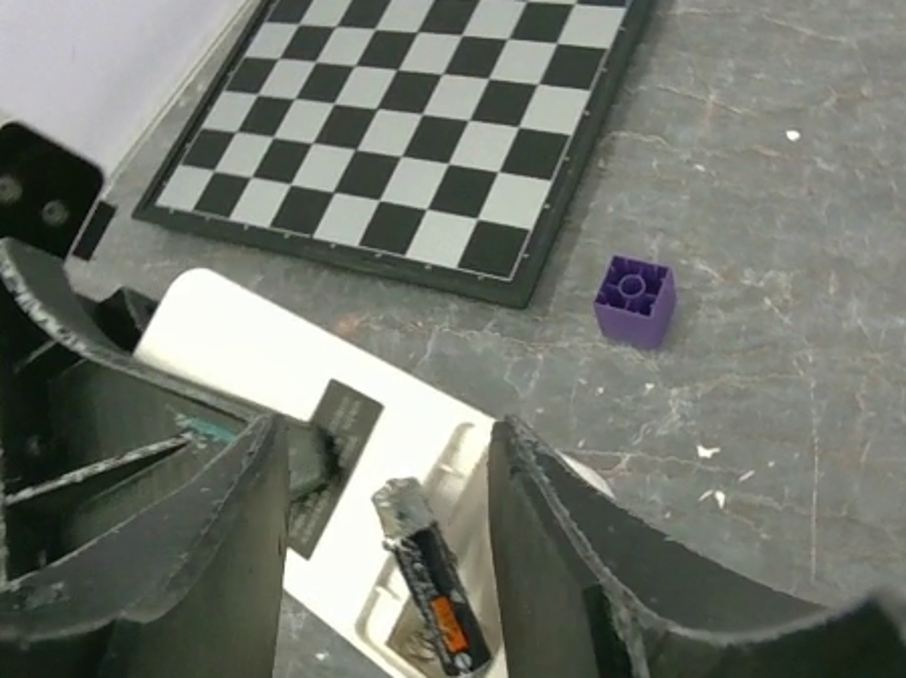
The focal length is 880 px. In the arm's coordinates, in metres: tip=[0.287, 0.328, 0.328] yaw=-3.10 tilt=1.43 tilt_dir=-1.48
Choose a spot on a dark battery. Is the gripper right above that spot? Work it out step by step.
Dark battery: at (416, 543)
Going straight down, the gripper lands at: (437, 489)
Gap right in the image ≈ -0.003 m
Gap up in the image ≈ -0.012 m
Image right, in the arm's axes = (cos(yaw), sin(yaw)) = (cos(-3.10), sin(-3.10)) = (-0.999, -0.042)
Image up, in the arm's axes = (-sin(yaw), cos(yaw)) = (0.042, -0.999)
Move = gap right * image right + gap up * image up = -0.003 * (-0.999, -0.042) + (-0.012) * (0.042, -0.999) = (0.002, 0.012) m
Target = tip + move = (0.287, 0.328) + (0.002, 0.012) = (0.289, 0.340) m
Distance to move = sqrt(0.002^2 + 0.012^2) = 0.012 m
Lined up (within 0.02 m)? 0.012 < 0.02, so yes
